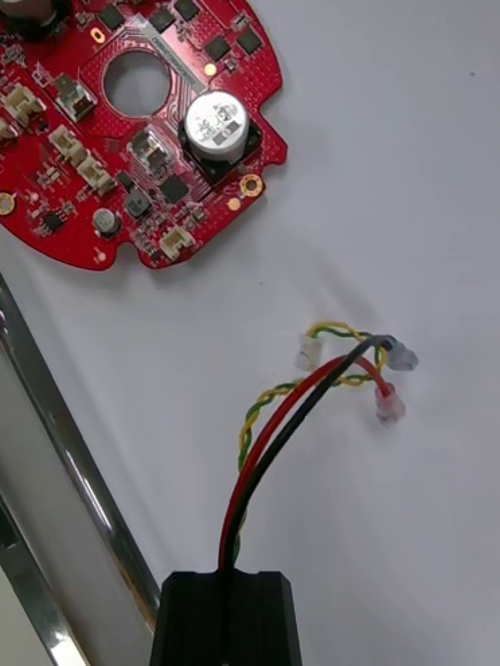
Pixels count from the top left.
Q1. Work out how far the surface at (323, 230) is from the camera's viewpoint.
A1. roughly 15.2 centimetres

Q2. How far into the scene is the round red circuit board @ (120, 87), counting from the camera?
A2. roughly 14.6 centimetres

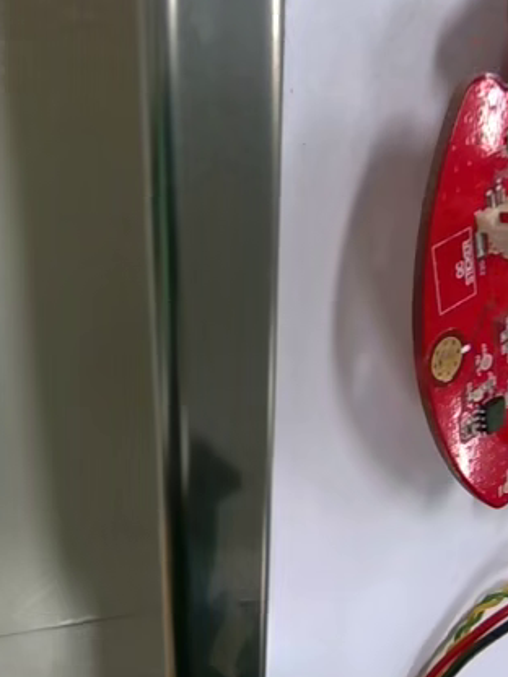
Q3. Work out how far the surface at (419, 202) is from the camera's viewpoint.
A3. roughly 12.0 centimetres

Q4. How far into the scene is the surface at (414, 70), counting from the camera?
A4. roughly 11.2 centimetres

